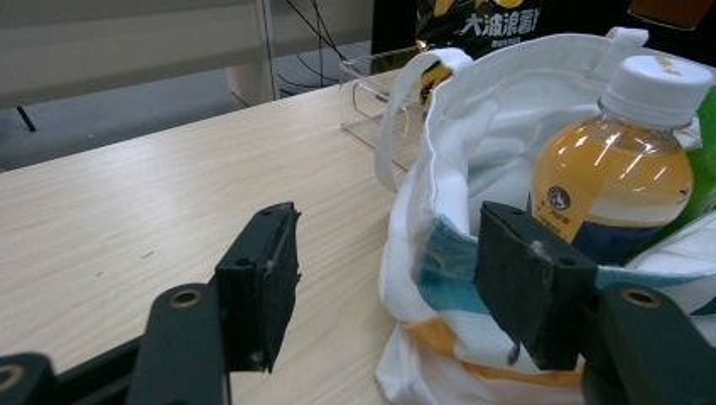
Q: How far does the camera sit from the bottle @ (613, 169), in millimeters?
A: around 151mm
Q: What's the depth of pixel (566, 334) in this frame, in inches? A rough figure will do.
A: around 3in
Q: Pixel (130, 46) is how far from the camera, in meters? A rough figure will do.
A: around 1.28m
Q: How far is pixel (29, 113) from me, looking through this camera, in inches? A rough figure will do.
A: around 72in
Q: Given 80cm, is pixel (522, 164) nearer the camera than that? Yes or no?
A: yes
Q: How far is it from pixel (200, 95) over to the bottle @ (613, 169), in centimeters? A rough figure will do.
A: around 227cm
